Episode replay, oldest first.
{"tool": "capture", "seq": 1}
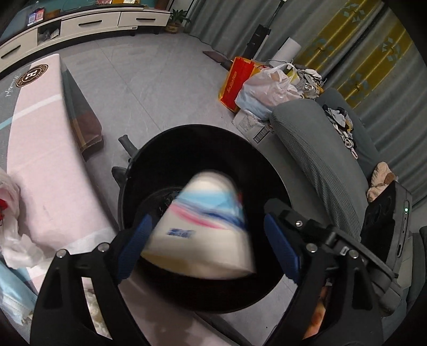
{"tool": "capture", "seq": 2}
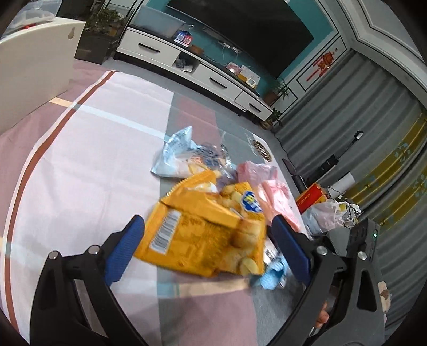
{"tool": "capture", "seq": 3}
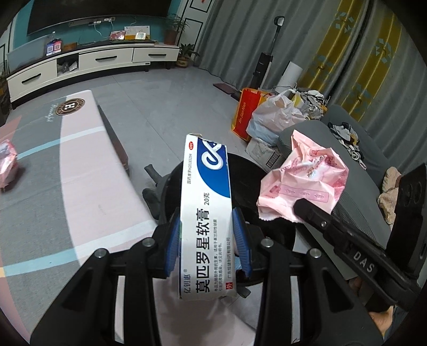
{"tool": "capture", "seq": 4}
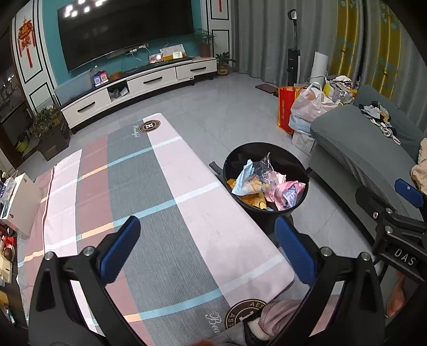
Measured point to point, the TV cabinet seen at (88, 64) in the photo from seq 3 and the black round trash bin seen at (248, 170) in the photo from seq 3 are 1773 millimetres apart.
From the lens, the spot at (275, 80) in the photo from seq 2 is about 1911 millimetres away.
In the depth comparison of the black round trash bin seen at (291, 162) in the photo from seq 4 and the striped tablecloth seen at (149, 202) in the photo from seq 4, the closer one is the striped tablecloth.
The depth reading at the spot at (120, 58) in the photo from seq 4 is 1431 millimetres.
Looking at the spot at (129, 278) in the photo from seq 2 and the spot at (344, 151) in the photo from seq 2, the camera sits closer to the spot at (129, 278) in the photo from seq 2.
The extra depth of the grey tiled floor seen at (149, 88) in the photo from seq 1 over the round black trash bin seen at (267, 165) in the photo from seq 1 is 614 millimetres.
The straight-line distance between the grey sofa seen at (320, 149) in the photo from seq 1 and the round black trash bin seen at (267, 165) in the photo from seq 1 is 405 millimetres.
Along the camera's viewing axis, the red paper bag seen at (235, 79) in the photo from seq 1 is 896 millimetres out.
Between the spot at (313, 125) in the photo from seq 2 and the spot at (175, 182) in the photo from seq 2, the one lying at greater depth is the spot at (313, 125) in the photo from seq 2.
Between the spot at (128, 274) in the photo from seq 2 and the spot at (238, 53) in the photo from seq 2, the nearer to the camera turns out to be the spot at (128, 274) in the photo from seq 2.
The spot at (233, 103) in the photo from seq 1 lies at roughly 996 millimetres from the camera.
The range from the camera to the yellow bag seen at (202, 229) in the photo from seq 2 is 130 millimetres.
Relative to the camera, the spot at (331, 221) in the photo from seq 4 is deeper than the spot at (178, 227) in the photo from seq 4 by 365 millimetres.
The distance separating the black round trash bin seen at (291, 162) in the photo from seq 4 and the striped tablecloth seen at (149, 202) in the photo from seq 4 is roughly 388 millimetres.
